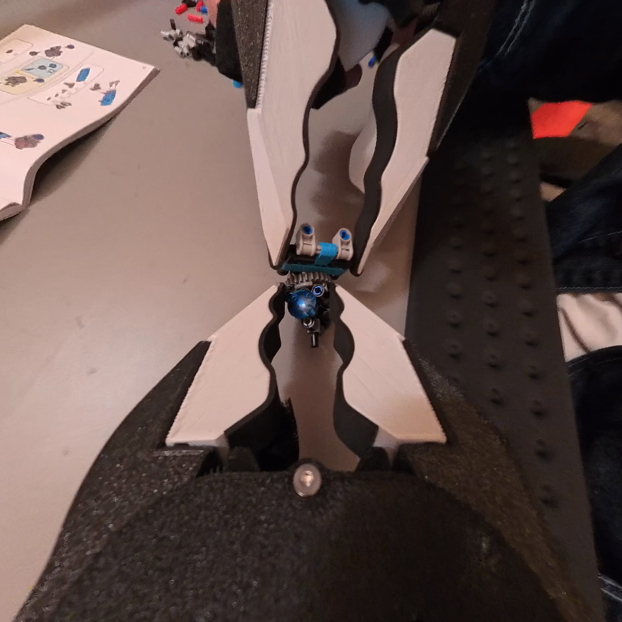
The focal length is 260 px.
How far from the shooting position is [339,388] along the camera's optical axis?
76mm

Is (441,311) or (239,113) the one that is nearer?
(441,311)

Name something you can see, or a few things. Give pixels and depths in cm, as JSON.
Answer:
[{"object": "brick model", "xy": [311, 289], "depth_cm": 14.3}, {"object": "studded dark panel", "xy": [488, 319], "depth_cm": 17.2}, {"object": "booklet", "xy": [67, 101], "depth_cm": 21.4}, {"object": "counter", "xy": [134, 269], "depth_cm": 17.6}]

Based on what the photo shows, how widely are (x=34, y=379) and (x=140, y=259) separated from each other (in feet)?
0.289

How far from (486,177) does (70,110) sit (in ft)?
1.142

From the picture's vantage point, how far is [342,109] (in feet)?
0.891

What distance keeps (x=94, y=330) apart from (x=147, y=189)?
0.114 meters

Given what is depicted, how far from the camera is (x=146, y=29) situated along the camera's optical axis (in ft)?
0.895

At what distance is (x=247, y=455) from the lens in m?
0.058

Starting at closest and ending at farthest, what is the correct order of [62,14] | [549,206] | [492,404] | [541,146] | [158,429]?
[158,429], [492,404], [549,206], [62,14], [541,146]

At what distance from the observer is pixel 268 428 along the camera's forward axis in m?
0.072

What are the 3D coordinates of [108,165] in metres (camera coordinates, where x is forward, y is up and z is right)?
(0.204, 0.114, -0.158)

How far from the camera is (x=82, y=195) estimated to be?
0.190 meters

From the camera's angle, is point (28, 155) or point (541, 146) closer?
point (28, 155)

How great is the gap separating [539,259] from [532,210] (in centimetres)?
4.9

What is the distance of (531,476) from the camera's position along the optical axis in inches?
5.37

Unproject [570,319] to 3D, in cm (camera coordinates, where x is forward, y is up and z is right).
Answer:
(23.0, -0.8, 22.8)

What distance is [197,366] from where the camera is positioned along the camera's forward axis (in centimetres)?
8.2
